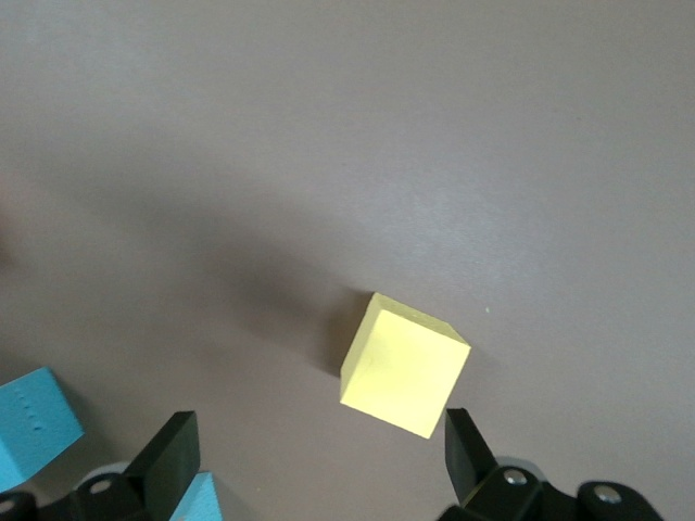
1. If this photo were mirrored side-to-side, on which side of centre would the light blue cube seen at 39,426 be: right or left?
right
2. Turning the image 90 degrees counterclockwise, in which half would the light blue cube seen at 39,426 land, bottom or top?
bottom
